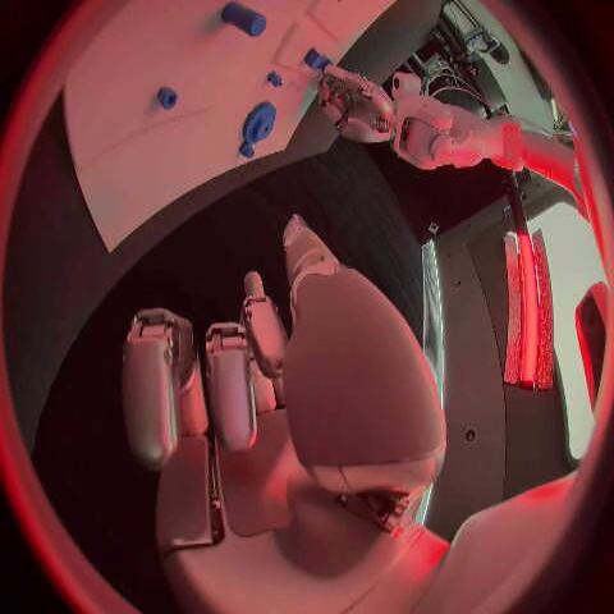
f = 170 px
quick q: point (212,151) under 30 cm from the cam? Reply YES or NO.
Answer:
YES.
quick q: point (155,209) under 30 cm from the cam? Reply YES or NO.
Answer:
YES.
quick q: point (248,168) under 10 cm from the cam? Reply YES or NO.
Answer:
NO.
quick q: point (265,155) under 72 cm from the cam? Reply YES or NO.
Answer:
YES.
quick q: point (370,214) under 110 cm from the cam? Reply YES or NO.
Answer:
NO.
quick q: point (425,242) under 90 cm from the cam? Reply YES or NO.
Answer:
NO.
